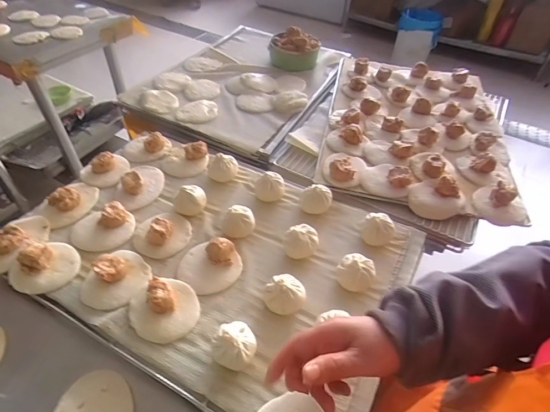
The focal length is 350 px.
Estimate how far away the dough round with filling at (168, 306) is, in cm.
47.6
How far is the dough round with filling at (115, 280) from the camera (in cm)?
50.6
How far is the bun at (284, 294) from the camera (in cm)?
49.1
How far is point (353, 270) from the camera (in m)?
0.500
